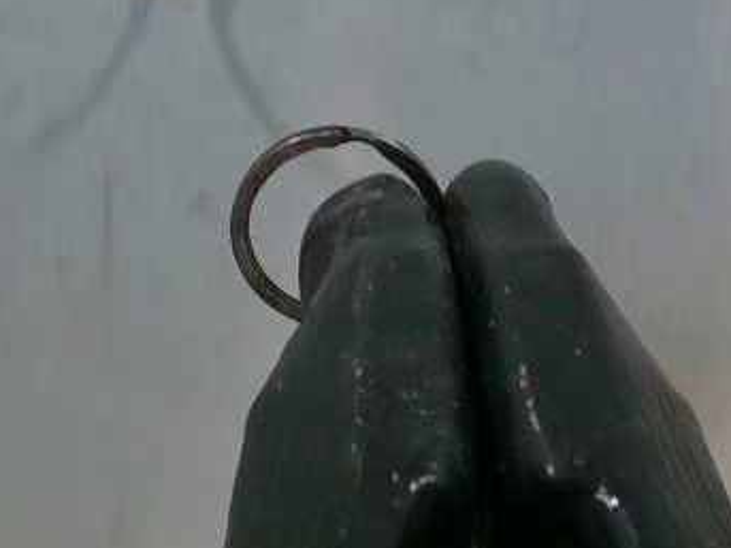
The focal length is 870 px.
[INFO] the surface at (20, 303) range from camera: 24 cm
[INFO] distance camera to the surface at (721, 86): 17 cm
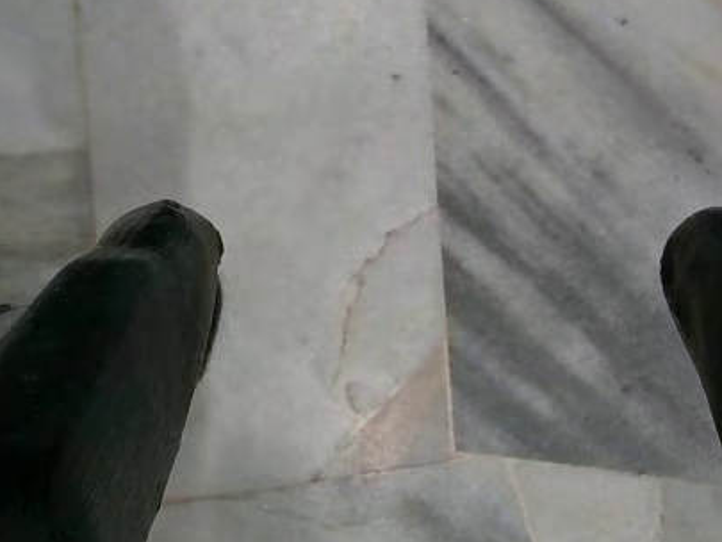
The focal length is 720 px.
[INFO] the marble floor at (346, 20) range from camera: 59 cm
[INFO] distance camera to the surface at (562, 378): 64 cm
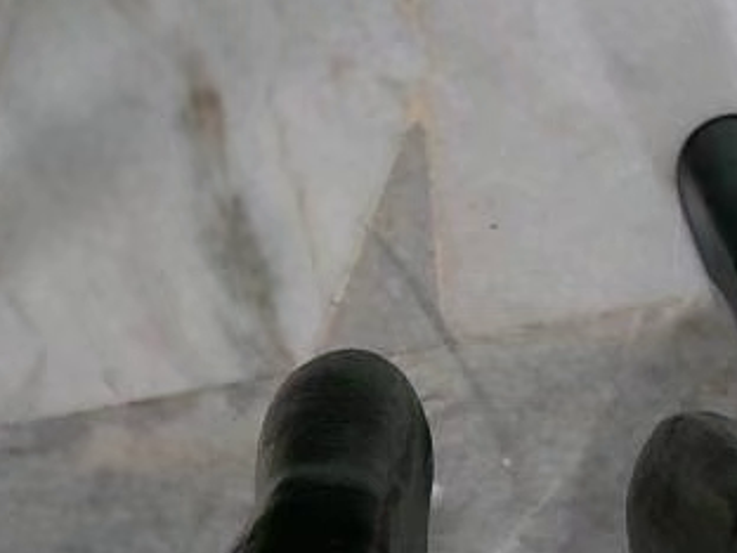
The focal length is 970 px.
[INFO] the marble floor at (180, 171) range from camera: 69 cm
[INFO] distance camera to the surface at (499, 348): 64 cm
